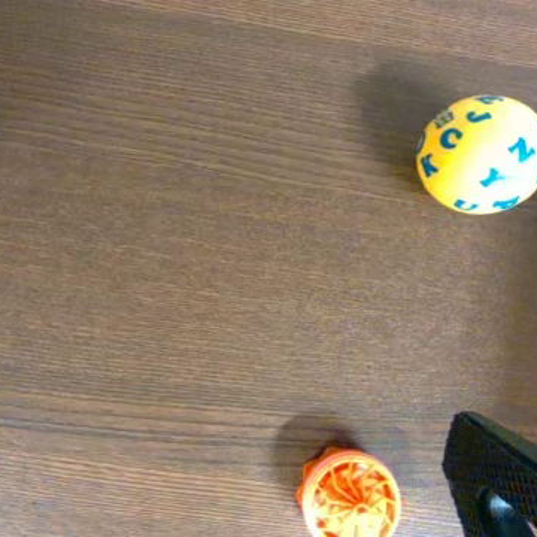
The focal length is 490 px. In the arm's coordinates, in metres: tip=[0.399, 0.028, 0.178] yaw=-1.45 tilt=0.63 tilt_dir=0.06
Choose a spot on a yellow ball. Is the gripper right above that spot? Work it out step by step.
Yellow ball: at (482, 158)
Spot straight below the gripper: (204, 383)
Offset right in the image ≈ 0.139 m
Offset up in the image ≈ 0.117 m
Image right, in the arm's axes = (cos(yaw), sin(yaw)) = (cos(-1.45), sin(-1.45)) = (0.121, -0.993)
Image up, in the arm's axes = (-sin(yaw), cos(yaw)) = (0.993, 0.121)
Move = offset right × image right + offset up × image up = 0.139 × (0.121, -0.993) + 0.117 × (0.993, 0.121) = (0.133, -0.124) m
Goal = tip + move = (0.399, 0.028) + (0.133, -0.124) = (0.532, -0.096) m
Length of the move = √(0.133² + (-0.124)²) = 0.182 m
Lined up (within 0.02 m)? 0.182 ≥ 0.02, so no
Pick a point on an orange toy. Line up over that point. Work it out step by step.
Orange toy: at (349, 497)
Spot straight below the gripper: (204, 383)
Offset right in the image ≈ 0.075 m
Offset up in the image ≈ -0.054 m
Image right, in the arm's axes = (cos(yaw), sin(yaw)) = (cos(-1.45), sin(-1.45)) = (0.121, -0.993)
Image up, in the arm's axes = (-sin(yaw), cos(yaw)) = (0.993, 0.121)
Move = offset right × image right + offset up × image up = 0.075 × (0.121, -0.993) + (-0.054) × (0.993, 0.121) = (-0.045, -0.081) m
Goal = tip + move = (0.399, 0.028) + (-0.045, -0.081) = (0.354, -0.053) m
Length of the move = √((-0.045)² + (-0.081)²) = 0.093 m
Lined up already (within 0.02 m)? 0.093 ≥ 0.02, so no
